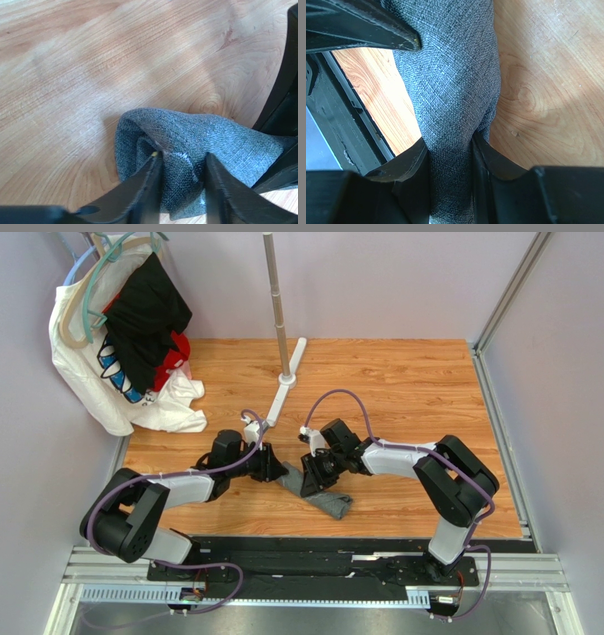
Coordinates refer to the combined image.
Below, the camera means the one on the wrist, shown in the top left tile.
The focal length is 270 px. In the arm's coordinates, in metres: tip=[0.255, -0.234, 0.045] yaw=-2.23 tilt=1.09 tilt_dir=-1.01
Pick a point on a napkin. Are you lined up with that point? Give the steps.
Napkin: at (197, 143)
Going straight down, the gripper lands at: (183, 161)
Error right in the picture ≈ 0.001 m
Error up in the picture ≈ 0.010 m
Picture right, in the arm's axes = (cos(yaw), sin(yaw)) = (cos(-2.23), sin(-2.23)) = (-0.612, -0.790)
Picture up, in the arm's axes = (-sin(yaw), cos(yaw)) = (0.790, -0.612)
Move = error right × picture right + error up × picture up = 0.001 × (-0.612, -0.790) + 0.010 × (0.790, -0.612) = (0.007, -0.007) m
New position = tip + move = (0.255, -0.234) + (0.007, -0.007) = (0.262, -0.241) m
Length of the move = √(0.007² + (-0.007)²) = 0.010 m
Lined up (within 0.02 m)? 0.010 < 0.02, so yes
